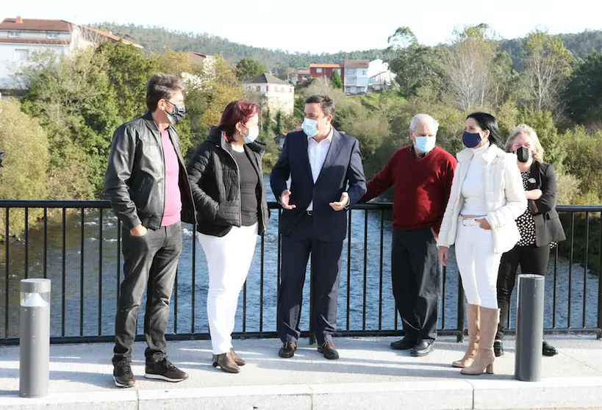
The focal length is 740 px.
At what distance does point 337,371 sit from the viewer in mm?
5520

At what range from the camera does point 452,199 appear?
18.2 feet

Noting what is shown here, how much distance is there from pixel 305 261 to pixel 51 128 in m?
45.1

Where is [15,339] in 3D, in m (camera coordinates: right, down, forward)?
(-2.31, 1.09, 6.00)

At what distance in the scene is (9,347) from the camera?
591 centimetres

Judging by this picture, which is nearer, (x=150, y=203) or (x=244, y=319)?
(x=150, y=203)

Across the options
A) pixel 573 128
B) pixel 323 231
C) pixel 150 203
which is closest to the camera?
pixel 150 203

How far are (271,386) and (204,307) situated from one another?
16598 millimetres

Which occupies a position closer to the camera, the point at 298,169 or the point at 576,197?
the point at 298,169

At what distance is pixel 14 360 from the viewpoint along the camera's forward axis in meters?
5.55

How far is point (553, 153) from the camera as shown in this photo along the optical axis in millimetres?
39375

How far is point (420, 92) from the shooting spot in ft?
259

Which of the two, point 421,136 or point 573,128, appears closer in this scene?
point 421,136

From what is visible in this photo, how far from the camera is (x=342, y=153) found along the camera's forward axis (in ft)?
19.2

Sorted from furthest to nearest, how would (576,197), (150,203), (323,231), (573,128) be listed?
(573,128), (576,197), (323,231), (150,203)

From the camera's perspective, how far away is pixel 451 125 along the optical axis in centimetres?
5122

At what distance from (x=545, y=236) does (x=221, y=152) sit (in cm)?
268

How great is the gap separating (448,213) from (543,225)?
3.16ft

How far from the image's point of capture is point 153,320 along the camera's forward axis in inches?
206

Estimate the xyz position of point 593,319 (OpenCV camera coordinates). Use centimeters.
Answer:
(831, 327, 2112)

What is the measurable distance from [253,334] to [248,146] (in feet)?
5.88

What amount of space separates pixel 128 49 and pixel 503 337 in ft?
187

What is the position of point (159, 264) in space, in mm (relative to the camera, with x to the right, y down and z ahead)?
(-993, 419, 5207)
